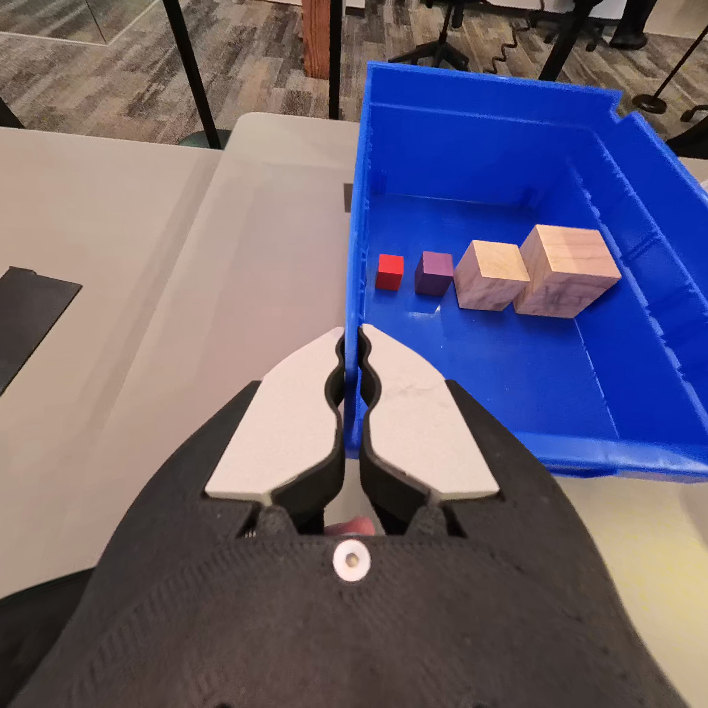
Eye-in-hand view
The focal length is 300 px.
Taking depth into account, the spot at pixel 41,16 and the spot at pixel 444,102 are 372.6 cm apart.
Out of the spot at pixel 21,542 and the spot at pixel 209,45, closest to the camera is the spot at pixel 21,542.
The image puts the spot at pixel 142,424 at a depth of 19.1 cm.
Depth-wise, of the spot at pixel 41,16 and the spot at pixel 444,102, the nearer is the spot at pixel 444,102.
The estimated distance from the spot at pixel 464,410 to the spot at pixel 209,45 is 323.7 cm.
